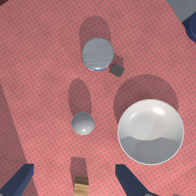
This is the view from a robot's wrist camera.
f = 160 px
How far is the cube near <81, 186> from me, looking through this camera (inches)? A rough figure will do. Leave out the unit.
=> 16
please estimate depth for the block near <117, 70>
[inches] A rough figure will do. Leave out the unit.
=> 17
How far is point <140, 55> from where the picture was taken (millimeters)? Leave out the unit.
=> 458
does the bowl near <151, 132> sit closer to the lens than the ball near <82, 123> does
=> nope
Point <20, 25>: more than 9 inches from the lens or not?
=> yep
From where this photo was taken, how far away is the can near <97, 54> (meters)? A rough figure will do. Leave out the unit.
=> 0.41
